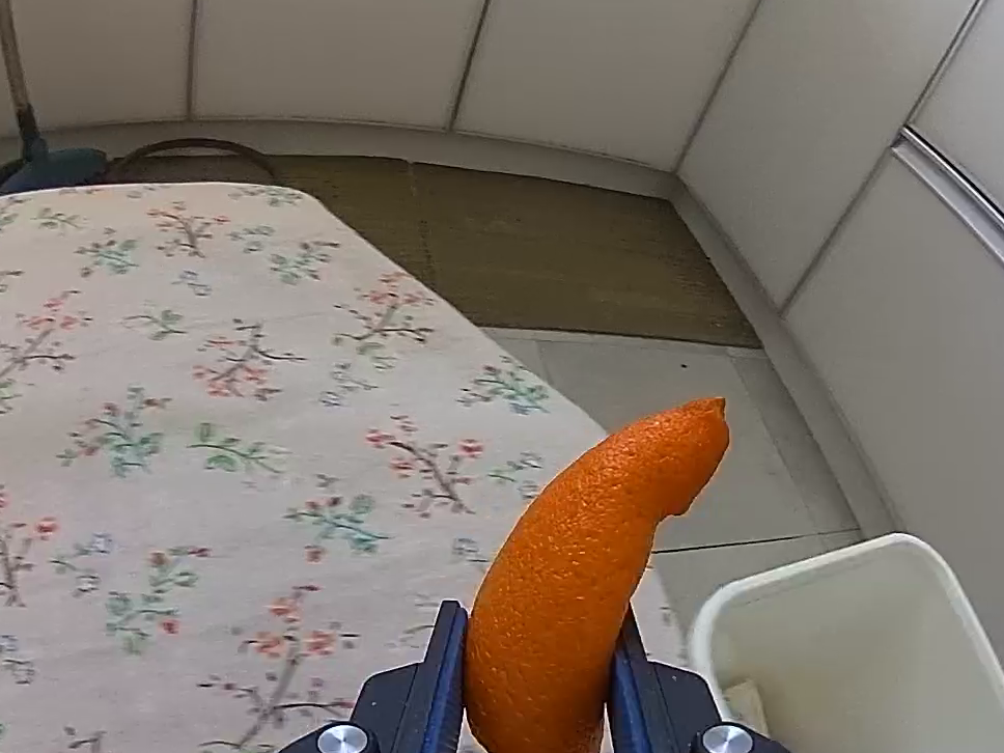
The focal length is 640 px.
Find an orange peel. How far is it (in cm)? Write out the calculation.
Location: (556, 618)
Endpoints: (477, 591), (616, 648)
Span in pixels = sqrt((616 - 477)^2 + (648 - 591)^2) = 150 px
Real span: about 2.6 cm
Depth = focal length * real span / span in pixels = 640 * 2.6 / 150 = 11.1 cm
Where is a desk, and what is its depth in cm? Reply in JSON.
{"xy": [177, 431], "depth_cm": 25.4}
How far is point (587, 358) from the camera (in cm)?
77.7
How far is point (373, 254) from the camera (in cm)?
37.8
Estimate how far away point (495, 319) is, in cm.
76.9
